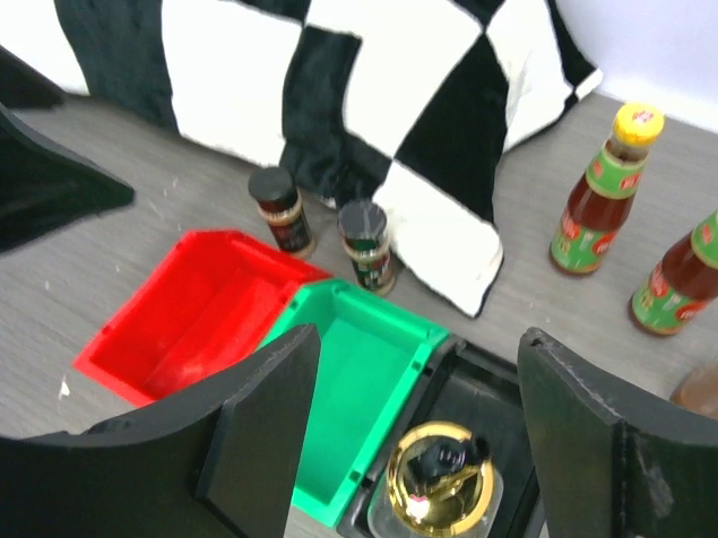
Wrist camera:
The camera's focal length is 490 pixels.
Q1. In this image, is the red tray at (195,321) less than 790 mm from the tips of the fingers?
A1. Yes.

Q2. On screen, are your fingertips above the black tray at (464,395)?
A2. Yes.

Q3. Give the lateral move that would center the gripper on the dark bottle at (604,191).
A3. Right: 146 mm.

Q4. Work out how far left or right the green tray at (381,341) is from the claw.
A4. Left: 36 mm.

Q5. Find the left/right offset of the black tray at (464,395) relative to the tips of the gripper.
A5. Right: 39 mm.

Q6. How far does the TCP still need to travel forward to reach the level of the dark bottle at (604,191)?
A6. Approximately 216 mm.

